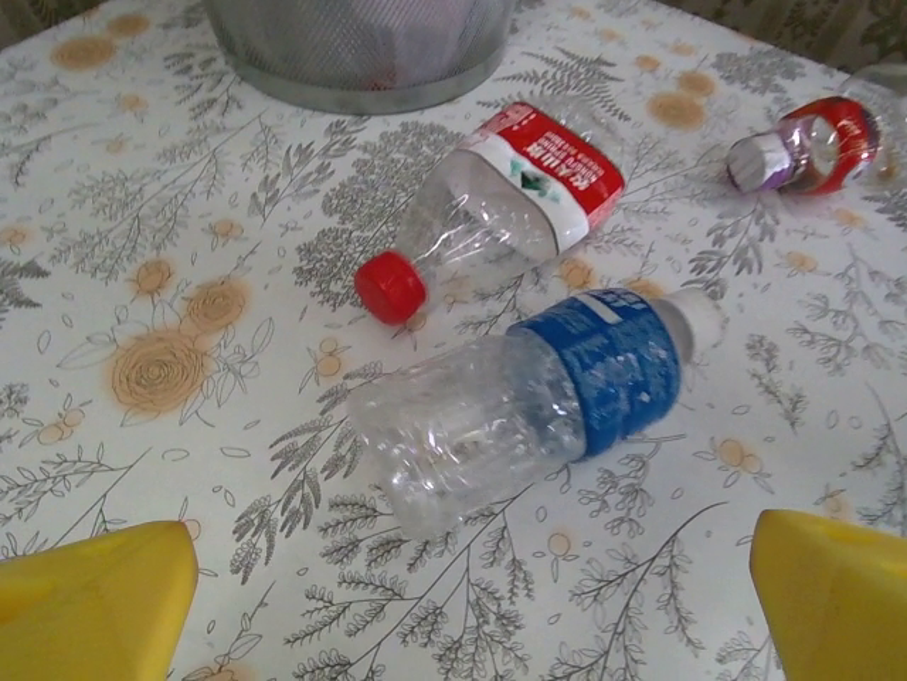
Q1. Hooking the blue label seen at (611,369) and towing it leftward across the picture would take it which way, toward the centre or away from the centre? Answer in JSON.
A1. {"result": "toward the centre"}

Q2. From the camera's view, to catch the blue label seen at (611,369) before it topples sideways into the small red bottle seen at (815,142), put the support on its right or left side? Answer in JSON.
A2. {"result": "right"}

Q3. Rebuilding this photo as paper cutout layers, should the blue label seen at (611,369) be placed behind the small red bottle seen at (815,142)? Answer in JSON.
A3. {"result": "no"}

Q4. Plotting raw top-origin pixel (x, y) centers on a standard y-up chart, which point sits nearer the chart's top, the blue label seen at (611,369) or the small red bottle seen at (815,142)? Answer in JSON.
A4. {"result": "the blue label"}

